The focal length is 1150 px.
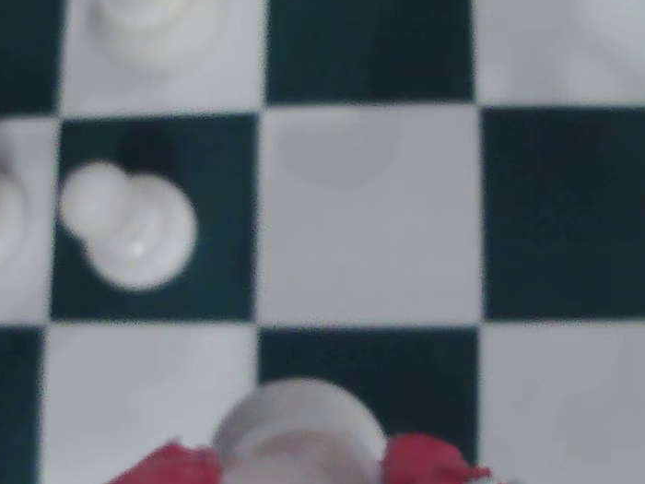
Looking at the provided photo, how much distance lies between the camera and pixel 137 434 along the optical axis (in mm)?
191

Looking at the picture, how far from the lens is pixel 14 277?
0.655ft

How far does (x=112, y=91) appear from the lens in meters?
0.204

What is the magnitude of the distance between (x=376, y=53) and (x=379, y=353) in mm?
53

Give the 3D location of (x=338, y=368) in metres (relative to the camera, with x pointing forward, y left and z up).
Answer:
(0.189, -0.003, -0.021)

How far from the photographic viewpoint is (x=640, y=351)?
0.184 meters

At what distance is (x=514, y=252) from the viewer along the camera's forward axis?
19.0 centimetres

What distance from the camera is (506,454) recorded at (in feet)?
0.601

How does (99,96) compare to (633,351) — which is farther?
(99,96)

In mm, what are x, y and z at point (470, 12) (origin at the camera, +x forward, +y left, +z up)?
(199, -27, 41)

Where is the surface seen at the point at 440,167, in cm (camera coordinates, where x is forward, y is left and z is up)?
(19.4, -2.0, 1.3)

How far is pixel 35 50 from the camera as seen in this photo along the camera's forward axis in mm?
208

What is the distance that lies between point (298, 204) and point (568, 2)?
0.200ft

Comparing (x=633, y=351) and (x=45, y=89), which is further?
(x=45, y=89)

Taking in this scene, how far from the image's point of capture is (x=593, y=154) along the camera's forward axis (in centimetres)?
19.1

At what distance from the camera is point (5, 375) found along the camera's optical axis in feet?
0.643

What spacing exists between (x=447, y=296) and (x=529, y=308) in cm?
1.4

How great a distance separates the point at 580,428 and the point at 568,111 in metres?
0.055

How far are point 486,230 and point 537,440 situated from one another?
0.036 metres

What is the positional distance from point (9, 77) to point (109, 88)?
0.020 metres

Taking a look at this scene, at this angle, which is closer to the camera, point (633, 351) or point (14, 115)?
point (633, 351)
